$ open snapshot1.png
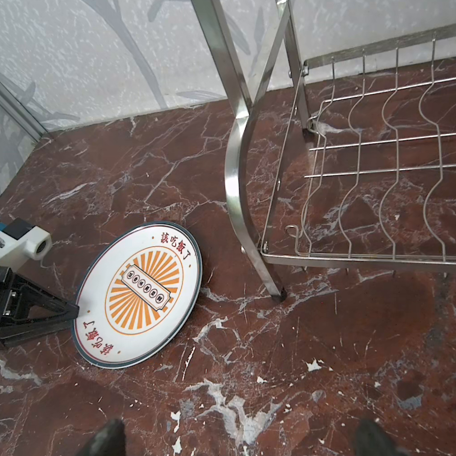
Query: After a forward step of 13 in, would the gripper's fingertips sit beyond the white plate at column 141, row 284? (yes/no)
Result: yes
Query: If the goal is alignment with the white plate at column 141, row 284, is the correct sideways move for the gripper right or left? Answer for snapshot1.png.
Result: left
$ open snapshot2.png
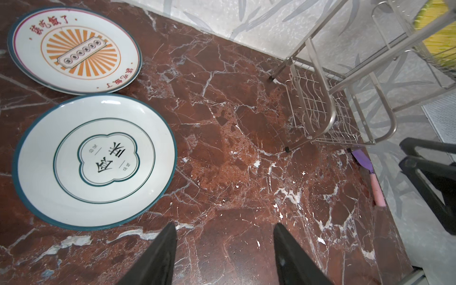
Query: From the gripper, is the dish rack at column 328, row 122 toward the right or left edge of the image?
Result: right
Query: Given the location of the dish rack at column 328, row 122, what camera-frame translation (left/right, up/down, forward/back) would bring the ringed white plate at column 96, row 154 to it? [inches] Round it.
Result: 17 to the right, 2 up, 3 forward
